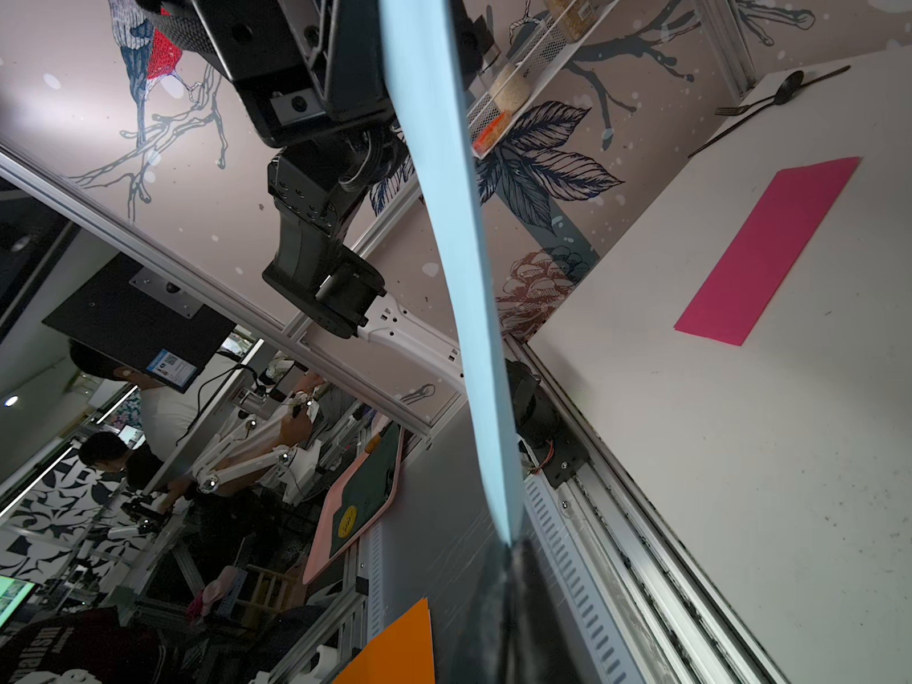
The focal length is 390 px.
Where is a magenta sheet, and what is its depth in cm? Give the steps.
Position in the image: (732, 297)
Endpoints: (706, 337), (821, 163)
Size in pixels = √((821 − 706)² + (337 − 163)²) = 209 px
Actual size ≈ 29.9 cm
Distance from the camera = focal length × actual size ÷ size in pixels = 390 × 29.9 ÷ 209 = 55.8 cm
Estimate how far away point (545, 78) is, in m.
0.651
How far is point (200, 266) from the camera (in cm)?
67.7
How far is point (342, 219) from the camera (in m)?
0.310
